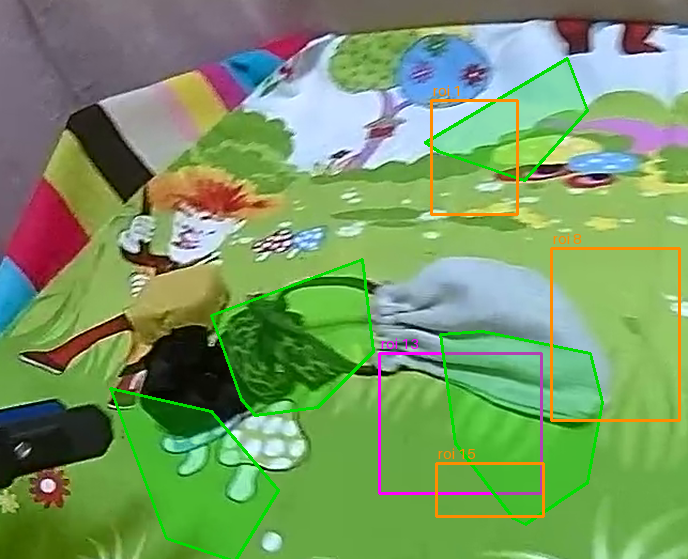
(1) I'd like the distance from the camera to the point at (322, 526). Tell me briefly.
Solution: 29.7 cm, roughly.
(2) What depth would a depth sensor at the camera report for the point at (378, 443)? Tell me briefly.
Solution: Estimated at 32.8 cm.
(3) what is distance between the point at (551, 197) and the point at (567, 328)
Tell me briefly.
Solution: Close to 17.7 cm.
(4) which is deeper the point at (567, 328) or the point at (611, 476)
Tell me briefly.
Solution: Looks like the point at (567, 328).
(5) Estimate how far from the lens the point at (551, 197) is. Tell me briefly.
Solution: Its depth is about 46.5 cm.
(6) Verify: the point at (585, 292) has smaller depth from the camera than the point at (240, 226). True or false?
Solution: true
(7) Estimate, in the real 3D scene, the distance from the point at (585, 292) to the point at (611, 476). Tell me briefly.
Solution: About 13.3 cm apart.
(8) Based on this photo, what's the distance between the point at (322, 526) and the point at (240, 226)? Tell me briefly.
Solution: approx 32.5 cm
